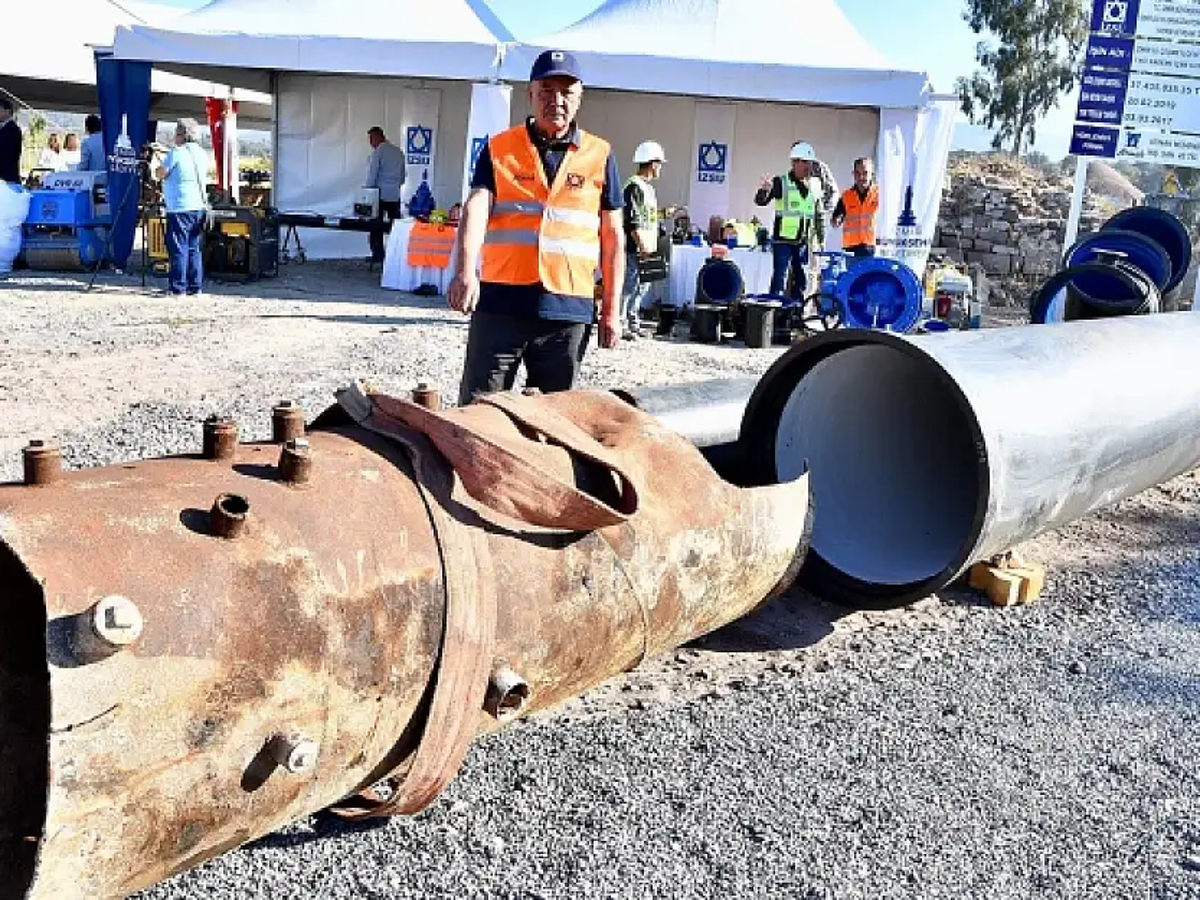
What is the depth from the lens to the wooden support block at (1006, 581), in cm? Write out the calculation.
Edges: (966, 581), (1044, 585)
Real span across the line of sight ≈ 28.9 cm
Span in pixels = √((1044 − 966)² + (585 − 581)²) = 78 px
Focal length ≈ 1210 px
Depth = focal length × real span / span in pixels = 1210 × 28.9 / 78 = 448.3 cm
